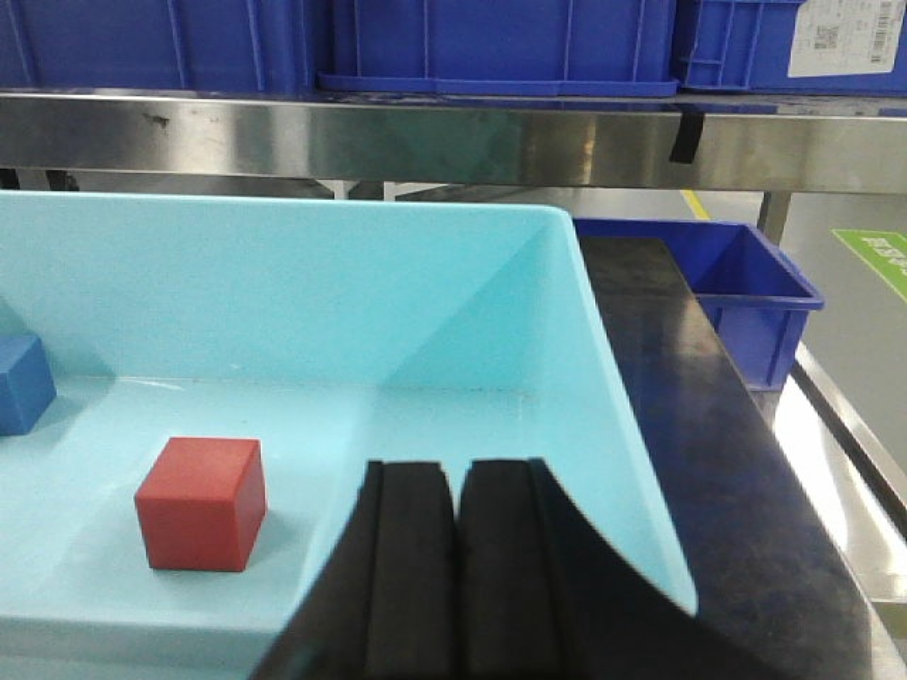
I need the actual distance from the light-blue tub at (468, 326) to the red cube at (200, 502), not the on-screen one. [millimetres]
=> Close to 161 millimetres.
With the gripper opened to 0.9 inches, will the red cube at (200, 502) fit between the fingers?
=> no
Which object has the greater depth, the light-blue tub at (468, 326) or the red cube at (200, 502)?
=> The light-blue tub is deeper.
